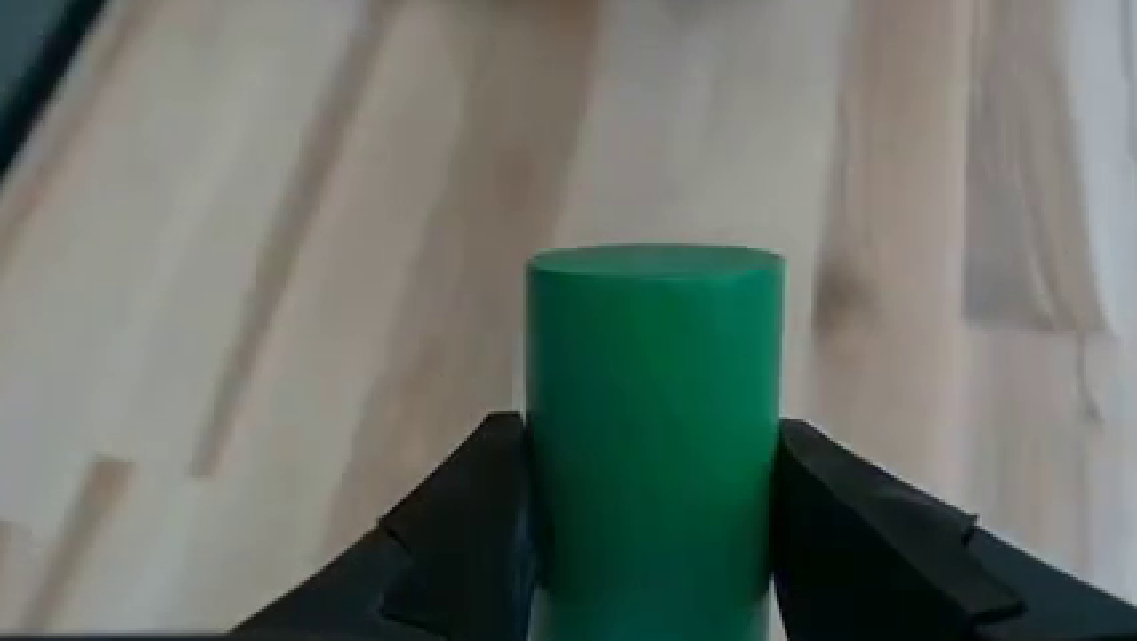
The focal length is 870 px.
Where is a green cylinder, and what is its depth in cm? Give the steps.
Pixel: (652, 316)
Edges: (545, 511), (767, 516)
Span in the image = √((767 − 545)² + (516 − 511)²) = 222 px
Real span ≈ 2.4 cm
Depth = focal length × real span ÷ span in the image = 870 × 2.4 ÷ 222 = 9.4 cm
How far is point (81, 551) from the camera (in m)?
0.269
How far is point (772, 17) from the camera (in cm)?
32.3
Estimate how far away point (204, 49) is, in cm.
36.5
